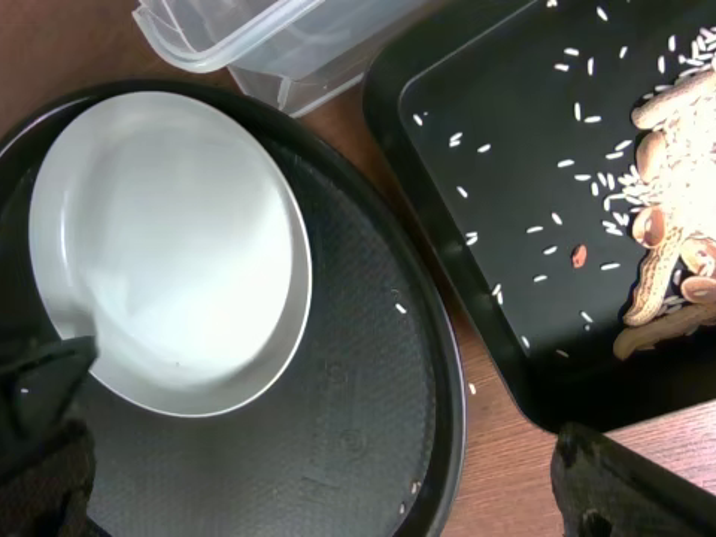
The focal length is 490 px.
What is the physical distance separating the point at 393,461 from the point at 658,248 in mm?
175

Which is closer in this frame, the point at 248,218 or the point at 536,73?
the point at 536,73

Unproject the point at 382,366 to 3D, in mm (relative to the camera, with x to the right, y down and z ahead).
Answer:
(13, 54, 271)

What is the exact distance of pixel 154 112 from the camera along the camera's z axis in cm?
25.6

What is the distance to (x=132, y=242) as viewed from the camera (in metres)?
0.28

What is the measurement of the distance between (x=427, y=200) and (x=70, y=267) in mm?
229

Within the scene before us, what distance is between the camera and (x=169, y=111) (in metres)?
0.25

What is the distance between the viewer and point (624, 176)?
0.736 feet

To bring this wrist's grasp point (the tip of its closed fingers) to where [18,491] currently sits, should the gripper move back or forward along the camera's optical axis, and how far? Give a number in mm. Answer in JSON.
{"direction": "back", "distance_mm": 26}

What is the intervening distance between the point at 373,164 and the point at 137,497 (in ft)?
0.94

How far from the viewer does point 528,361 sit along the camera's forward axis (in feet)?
0.83

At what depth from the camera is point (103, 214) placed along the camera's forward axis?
0.28 m

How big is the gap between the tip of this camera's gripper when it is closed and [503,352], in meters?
0.16

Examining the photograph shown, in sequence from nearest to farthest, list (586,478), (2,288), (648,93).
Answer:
(586,478)
(648,93)
(2,288)

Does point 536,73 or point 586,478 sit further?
point 536,73

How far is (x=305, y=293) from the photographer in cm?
26.2

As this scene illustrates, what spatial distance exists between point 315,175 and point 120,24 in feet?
0.48

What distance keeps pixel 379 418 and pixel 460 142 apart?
6.14 inches

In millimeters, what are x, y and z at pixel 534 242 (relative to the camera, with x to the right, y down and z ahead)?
(84, -13, 239)

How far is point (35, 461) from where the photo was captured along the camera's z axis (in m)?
0.07

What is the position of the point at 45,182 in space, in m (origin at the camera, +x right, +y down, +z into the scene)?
(-0.191, -0.052, 0.280)

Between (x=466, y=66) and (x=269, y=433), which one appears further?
(x=269, y=433)

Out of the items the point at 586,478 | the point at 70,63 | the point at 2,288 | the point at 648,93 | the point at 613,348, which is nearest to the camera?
the point at 586,478

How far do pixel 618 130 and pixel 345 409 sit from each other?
0.20 metres

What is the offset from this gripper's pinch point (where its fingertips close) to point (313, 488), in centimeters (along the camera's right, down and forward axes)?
(-2.0, 10.1, 20.3)

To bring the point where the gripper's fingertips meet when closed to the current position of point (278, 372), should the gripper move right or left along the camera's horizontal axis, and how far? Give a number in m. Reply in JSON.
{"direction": "left", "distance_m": 0.038}

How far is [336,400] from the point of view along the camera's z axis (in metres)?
0.28
